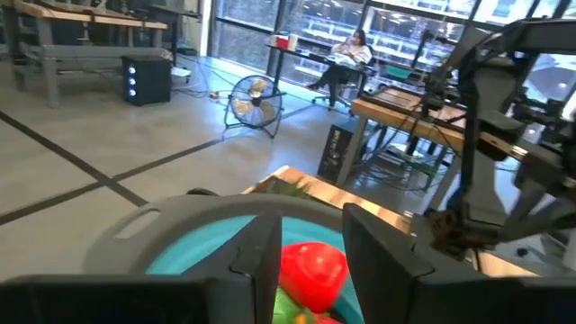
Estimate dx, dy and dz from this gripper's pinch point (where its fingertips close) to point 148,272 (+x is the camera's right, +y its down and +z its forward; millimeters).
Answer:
(-94, 45, 62)

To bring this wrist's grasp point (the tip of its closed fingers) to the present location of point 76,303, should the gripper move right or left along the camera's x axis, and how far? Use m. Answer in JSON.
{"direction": "left", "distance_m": 0.035}

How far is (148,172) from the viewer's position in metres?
2.072

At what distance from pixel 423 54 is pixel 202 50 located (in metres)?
3.620

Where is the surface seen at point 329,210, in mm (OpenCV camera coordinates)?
(34, 39, 251)

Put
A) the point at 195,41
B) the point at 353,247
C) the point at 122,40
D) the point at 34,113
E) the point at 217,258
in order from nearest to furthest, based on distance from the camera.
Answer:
the point at 217,258
the point at 353,247
the point at 34,113
the point at 122,40
the point at 195,41

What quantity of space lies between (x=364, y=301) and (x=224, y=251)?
0.045 meters

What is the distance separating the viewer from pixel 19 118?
7.701 feet

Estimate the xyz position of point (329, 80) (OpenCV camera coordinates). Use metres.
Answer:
(0.525, -1.107, 3.828)

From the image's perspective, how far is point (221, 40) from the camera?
5.087 metres

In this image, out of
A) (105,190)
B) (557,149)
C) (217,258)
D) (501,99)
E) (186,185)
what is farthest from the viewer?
(186,185)

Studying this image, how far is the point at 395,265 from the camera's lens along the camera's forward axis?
65 mm

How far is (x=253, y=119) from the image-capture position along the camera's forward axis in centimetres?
311.3

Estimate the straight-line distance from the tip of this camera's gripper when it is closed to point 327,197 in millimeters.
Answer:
582

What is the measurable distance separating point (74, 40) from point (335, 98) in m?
2.918

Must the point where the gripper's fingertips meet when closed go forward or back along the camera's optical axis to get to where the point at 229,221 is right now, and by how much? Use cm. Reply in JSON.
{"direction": "forward", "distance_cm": 11.7}

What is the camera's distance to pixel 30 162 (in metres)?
1.893

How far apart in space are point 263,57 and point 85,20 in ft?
9.076

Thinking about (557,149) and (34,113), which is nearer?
(557,149)

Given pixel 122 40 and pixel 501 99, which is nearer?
pixel 501 99

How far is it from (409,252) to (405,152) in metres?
2.915

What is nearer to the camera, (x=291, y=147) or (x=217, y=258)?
(x=217, y=258)

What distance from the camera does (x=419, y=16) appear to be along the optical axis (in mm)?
3746

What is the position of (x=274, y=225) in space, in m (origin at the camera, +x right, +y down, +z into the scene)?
(-0.005, 0.018, 0.084)

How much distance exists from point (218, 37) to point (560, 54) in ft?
17.754

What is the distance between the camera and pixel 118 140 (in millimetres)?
2377

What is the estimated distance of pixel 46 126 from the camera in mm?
2337
